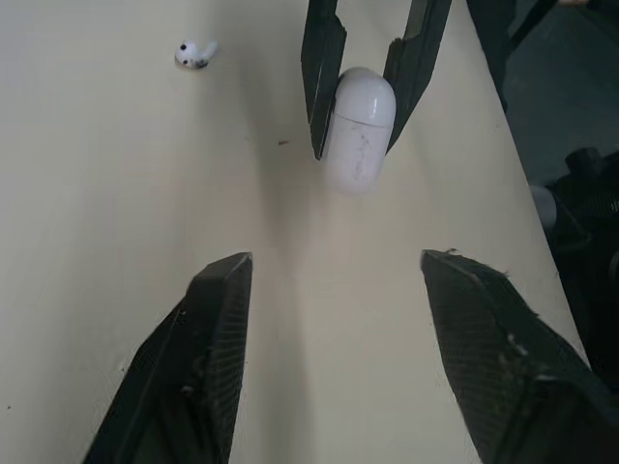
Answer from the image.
The photo places point (210, 375) at a depth of 6.2 centimetres.
From the lens, point (244, 174) is about 20.6 centimetres away.
In this image, point (308, 36) is behind point (233, 420) by roughly 5.4 centimetres.
From the lens, point (278, 439) is about 15.6 centimetres away.
The z-distance from the camera to point (238, 339) is 7.8 centimetres.
